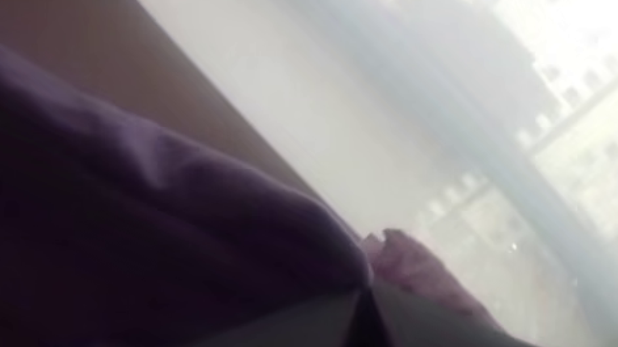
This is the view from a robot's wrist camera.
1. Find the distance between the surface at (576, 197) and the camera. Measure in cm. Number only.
62.9
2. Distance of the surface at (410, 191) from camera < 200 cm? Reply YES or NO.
YES
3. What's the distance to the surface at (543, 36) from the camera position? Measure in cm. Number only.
57.0
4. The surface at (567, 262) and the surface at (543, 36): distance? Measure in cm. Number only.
38.9
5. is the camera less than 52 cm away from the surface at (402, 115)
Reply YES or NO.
NO
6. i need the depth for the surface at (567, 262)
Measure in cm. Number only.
67.4
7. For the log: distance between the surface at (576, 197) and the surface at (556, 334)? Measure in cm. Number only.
29.6
